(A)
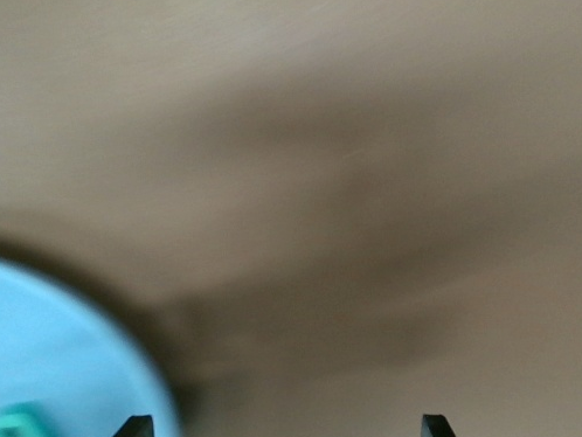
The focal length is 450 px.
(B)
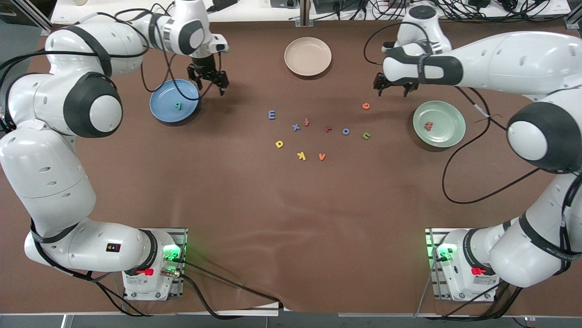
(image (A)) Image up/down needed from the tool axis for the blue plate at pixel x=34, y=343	up
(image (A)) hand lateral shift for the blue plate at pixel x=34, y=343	12 centimeters to the left
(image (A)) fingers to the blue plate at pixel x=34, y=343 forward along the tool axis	5 centimeters
